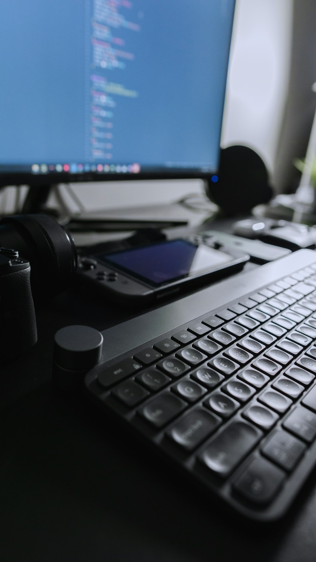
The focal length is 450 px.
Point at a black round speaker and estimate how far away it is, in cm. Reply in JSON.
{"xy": [240, 181], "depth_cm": 76.9}
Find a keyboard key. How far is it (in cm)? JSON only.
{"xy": [230, 448], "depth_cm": 25.3}
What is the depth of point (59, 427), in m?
0.28
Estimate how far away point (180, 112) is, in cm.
59.8
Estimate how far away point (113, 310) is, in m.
0.39
